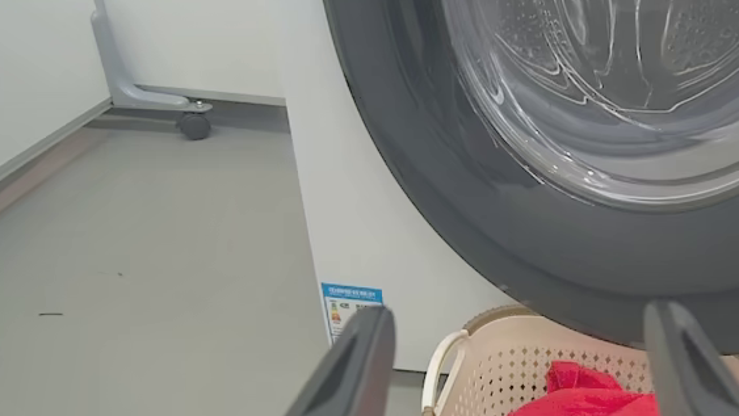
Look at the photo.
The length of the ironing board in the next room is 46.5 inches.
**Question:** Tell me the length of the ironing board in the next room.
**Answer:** The ironing board in the next room is 46.5 inches long.

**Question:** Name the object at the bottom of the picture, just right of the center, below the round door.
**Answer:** a cream laundry basket

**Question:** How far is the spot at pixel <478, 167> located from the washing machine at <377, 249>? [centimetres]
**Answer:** My estimate is 14.9 cm.

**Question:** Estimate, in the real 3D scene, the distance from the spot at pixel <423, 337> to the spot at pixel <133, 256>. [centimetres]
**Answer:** Estimated: 49.3 cm.

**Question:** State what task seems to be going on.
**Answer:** doing laundry

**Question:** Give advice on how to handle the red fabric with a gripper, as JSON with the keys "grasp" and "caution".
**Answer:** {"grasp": "pinch a raised fold and lift straight up", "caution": "avoid catching the rim or holes of the container"}

